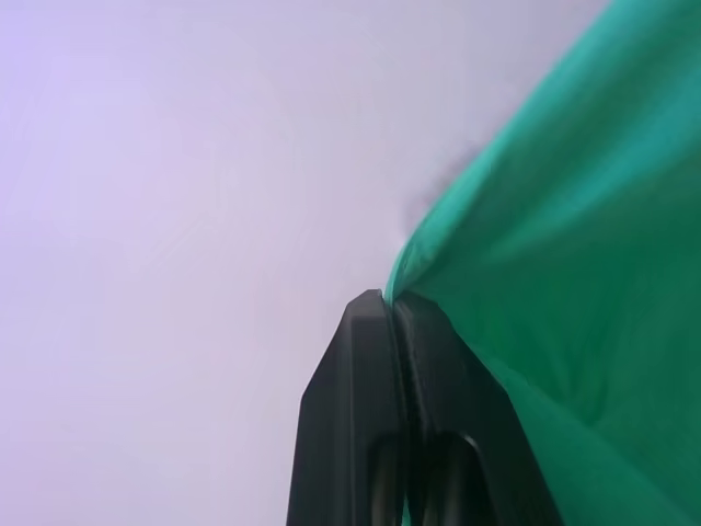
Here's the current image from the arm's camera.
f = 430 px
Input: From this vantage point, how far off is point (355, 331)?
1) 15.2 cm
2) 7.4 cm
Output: 2
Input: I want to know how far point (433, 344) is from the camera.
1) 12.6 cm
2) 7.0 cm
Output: 2
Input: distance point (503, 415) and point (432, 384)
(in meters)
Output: 0.011 m
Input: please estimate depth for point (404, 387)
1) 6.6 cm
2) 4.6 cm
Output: 1
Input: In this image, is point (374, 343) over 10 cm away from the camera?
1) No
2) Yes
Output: 1
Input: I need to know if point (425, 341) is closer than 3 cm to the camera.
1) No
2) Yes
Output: 1
